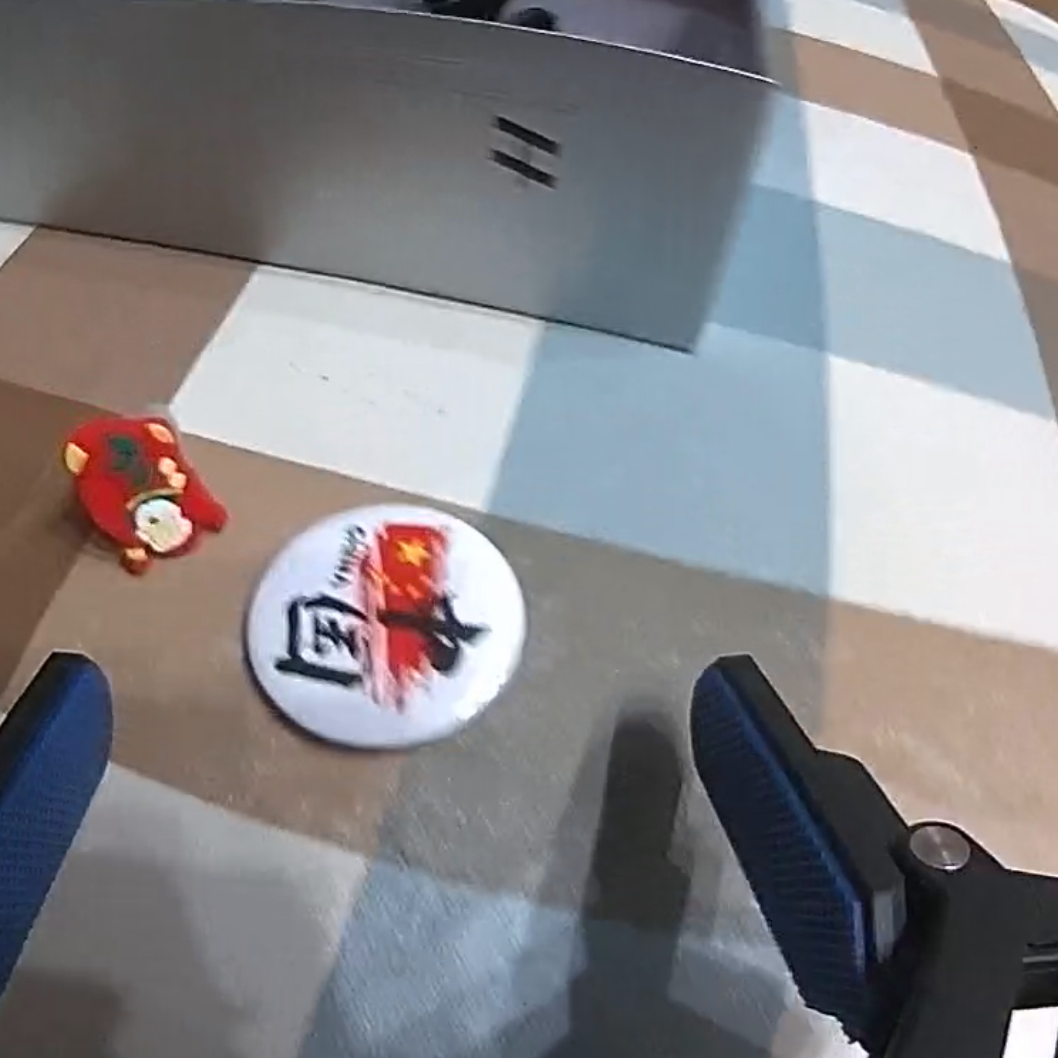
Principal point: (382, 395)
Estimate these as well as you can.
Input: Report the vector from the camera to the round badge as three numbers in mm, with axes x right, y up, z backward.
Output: (-3, -29, -130)
